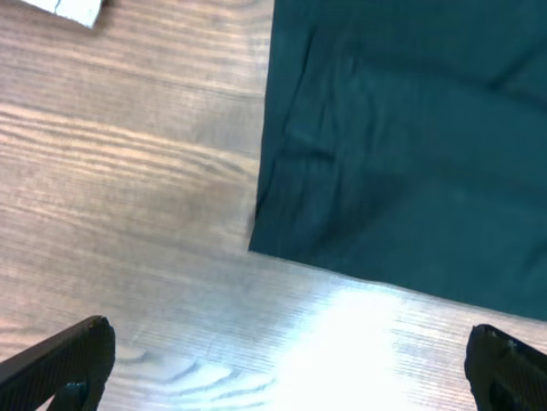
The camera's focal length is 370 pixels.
Quick check: how far is pixel [457, 48] from pixel [386, 295] (cm)? Answer: around 18.2 centimeters
distance from camera to pixel [6, 282] (cm)? Answer: around 28.7 centimeters
Give me the range from the camera to pixel [98, 71]. In cm, please. Answer: around 26.5 centimeters
what's the real distance pixel [353, 323] to pixel [138, 273]
In cm, please. Answer: around 16.5 centimeters
Taking depth into account, what's the distance between pixel [527, 31] and pixel [98, 71] (cm)? Answer: around 29.9 centimeters
please estimate depth for pixel [386, 295]
In cm, please. Answer: around 27.1 centimeters
